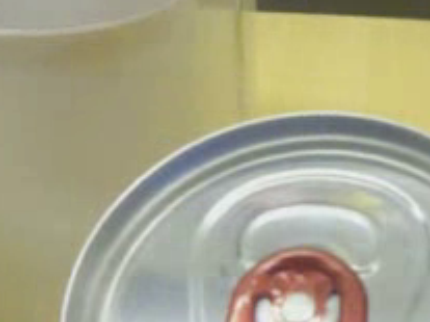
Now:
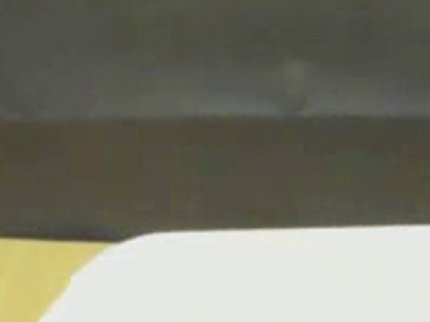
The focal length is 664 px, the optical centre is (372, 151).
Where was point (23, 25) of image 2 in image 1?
out of view
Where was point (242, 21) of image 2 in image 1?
out of view
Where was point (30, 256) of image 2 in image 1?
out of view
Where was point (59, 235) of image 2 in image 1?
out of view
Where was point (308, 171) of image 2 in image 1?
out of view
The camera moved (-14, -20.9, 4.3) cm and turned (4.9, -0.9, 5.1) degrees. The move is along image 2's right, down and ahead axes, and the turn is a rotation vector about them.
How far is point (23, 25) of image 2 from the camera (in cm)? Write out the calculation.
Match in image 1: out of view, so can't triangulate
Estimated depth ≈ 55.5 cm
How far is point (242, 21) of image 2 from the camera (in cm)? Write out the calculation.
Match in image 1: out of view, so can't triangulate
Estimated depth ≈ 55.4 cm
